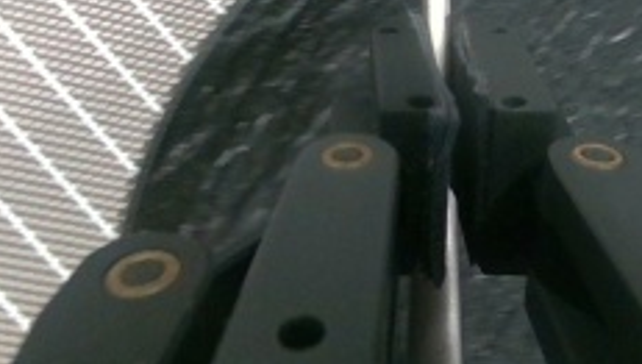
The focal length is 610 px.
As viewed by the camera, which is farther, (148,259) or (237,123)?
(237,123)

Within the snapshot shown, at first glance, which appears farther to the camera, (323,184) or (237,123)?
(237,123)

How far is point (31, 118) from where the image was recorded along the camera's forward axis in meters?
0.14

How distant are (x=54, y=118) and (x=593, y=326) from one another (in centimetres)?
12.1

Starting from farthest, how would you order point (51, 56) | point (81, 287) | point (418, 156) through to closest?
point (51, 56)
point (418, 156)
point (81, 287)

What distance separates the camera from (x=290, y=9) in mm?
119

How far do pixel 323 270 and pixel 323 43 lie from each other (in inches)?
2.77

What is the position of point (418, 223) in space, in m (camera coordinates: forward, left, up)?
(0.090, -0.015, -0.006)

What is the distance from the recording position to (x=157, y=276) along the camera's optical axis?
67 millimetres

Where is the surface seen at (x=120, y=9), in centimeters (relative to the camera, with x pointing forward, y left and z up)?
(14.3, 4.6, 4.0)

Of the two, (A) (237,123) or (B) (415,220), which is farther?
(A) (237,123)

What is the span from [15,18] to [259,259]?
109 mm

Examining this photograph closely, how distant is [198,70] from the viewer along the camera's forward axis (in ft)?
0.38

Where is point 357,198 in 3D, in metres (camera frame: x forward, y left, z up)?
(0.073, -0.005, -0.002)

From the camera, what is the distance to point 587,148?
3.07 inches

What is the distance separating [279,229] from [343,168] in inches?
0.53

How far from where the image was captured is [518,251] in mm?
88

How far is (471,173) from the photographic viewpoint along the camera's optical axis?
88 mm

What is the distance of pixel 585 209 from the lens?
67 mm

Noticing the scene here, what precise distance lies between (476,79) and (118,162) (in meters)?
0.09

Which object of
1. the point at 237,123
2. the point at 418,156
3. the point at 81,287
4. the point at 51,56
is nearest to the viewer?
the point at 81,287

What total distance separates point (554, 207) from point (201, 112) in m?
0.07

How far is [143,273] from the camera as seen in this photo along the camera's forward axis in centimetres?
6.7
